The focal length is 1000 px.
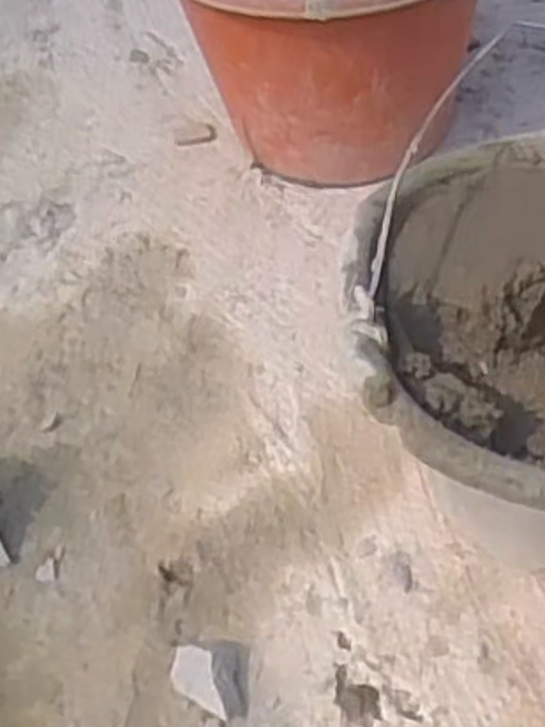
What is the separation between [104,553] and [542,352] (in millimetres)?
305

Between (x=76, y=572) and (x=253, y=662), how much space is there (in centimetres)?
13.4

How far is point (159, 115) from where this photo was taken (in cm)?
94.3

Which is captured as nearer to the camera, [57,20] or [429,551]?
[429,551]

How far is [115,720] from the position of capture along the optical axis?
23.36 inches

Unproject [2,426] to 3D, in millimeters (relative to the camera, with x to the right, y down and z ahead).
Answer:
(-190, 42, 742)

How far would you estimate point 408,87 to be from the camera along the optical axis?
0.73 m

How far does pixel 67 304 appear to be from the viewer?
0.81 metres

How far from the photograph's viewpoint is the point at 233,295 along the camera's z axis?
0.78 m

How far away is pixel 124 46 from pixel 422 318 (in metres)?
0.62

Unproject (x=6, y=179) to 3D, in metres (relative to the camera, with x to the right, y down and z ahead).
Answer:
(-0.243, -0.170, 0.930)

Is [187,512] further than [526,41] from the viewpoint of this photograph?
No

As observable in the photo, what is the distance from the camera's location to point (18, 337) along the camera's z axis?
794mm

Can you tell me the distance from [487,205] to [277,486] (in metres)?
0.23

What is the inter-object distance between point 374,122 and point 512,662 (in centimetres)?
40.9

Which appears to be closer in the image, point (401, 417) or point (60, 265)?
point (401, 417)

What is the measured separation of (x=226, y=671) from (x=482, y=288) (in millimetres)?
254

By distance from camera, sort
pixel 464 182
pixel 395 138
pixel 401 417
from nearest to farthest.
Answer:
pixel 401 417, pixel 464 182, pixel 395 138

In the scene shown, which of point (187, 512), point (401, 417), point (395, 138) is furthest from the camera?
point (395, 138)

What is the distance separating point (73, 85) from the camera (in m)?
1.01

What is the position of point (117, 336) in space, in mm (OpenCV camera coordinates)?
(-117, -23, 777)

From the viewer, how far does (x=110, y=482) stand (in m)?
0.69

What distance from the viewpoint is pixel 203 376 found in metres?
0.74
